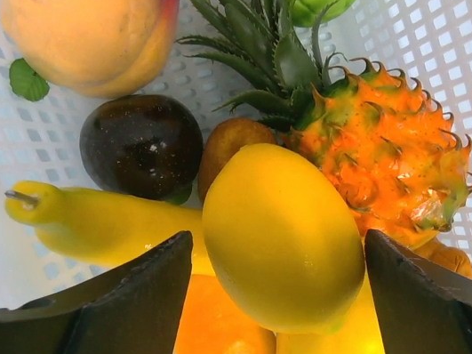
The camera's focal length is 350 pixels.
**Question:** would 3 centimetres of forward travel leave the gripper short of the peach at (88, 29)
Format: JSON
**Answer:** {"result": true}

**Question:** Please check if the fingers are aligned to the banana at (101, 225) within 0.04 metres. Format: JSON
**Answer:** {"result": false}

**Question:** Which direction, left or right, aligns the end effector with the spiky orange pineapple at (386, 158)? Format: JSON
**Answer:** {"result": "right"}

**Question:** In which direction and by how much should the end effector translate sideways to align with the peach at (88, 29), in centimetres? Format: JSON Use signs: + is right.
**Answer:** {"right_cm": -8.3}

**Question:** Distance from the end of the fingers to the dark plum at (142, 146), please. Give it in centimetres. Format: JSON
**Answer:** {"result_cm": 8.4}

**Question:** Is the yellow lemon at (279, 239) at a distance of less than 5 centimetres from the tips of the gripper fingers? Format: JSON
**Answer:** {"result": true}

